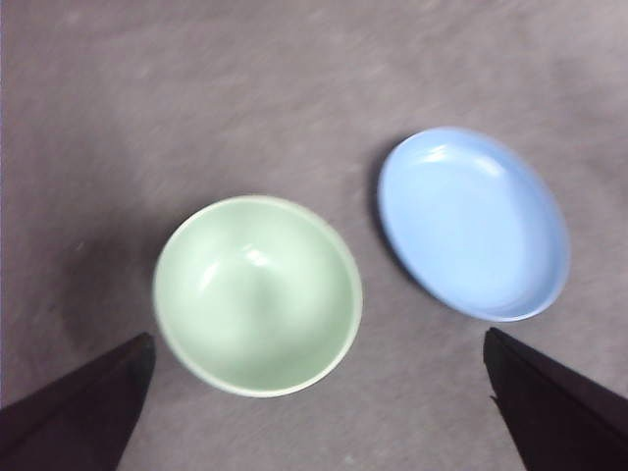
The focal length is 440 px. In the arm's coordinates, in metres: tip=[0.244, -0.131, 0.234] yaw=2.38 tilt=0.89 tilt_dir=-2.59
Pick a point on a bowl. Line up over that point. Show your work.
Bowl: pixel (257, 295)
Spot straight below the gripper: (232, 423)
Error right in the picture ≈ 0.010 m
Error up in the picture ≈ 0.090 m
Picture right, in the arm's axes = (cos(yaw), sin(yaw)) = (cos(2.38), sin(2.38)) = (-0.724, 0.690)
Picture up, in the arm's axes = (-sin(yaw), cos(yaw)) = (-0.690, -0.724)
Move = error right × picture right + error up × picture up = 0.010 × (-0.724, 0.690) + 0.090 × (-0.690, -0.724) = (-0.069, -0.058) m
Goal = tip + move = (0.244, -0.131) + (-0.069, -0.058) = (0.175, -0.189) m
Distance to move = √((-0.069)² + (-0.058)²) = 0.090 m
Already lined up (within 0.02 m)? 0.090 ≥ 0.02, so no
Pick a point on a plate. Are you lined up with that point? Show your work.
Plate: pixel (473, 225)
Spot straight below the gripper: (232, 423)
Error right in the picture ≈ 0.219 m
Error up in the picture ≈ 0.184 m
Picture right, in the arm's axes = (cos(yaw), sin(yaw)) = (cos(2.38), sin(2.38)) = (-0.724, 0.690)
Picture up, in the arm's axes = (-sin(yaw), cos(yaw)) = (-0.690, -0.724)
Move = error right × picture right + error up × picture up = 0.219 × (-0.724, 0.690) + 0.184 × (-0.690, -0.724) = (-0.286, 0.018) m
Goal = tip + move = (0.244, -0.131) + (-0.286, 0.018) = (-0.042, -0.113) m
Distance to move = √((-0.286)² + 0.018²) = 0.287 m
Lined up (within 0.02 m)? 0.287 ≥ 0.02, so no
